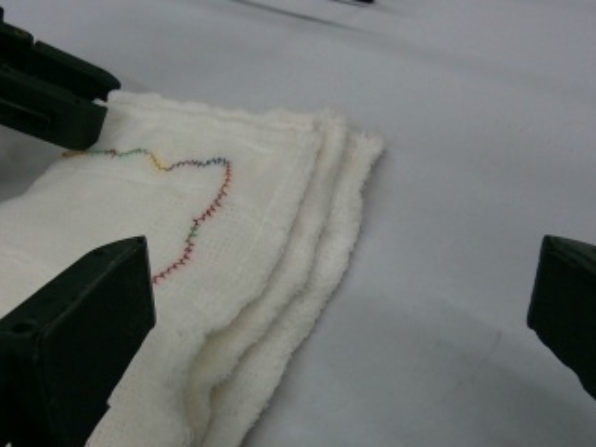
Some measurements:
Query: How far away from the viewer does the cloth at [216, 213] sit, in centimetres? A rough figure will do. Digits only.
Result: 15
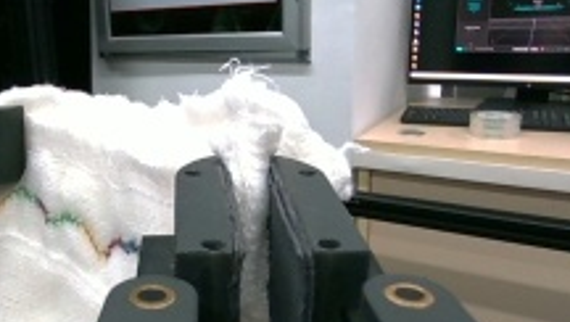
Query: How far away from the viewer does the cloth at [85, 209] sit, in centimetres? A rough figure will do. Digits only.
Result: 16
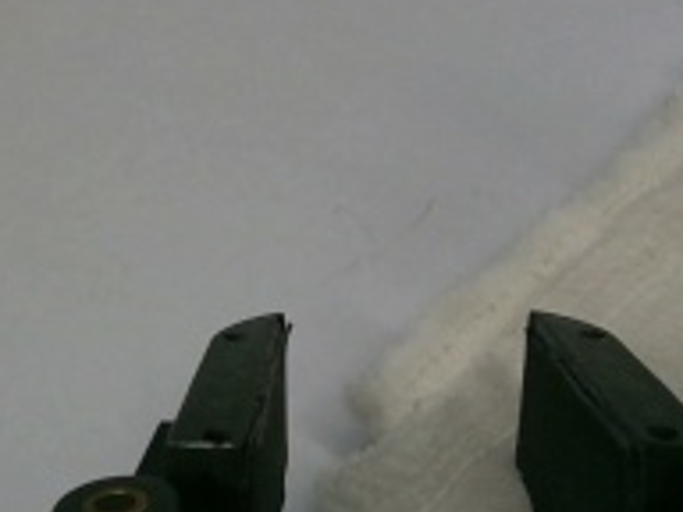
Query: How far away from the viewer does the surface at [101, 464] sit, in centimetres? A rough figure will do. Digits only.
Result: 12
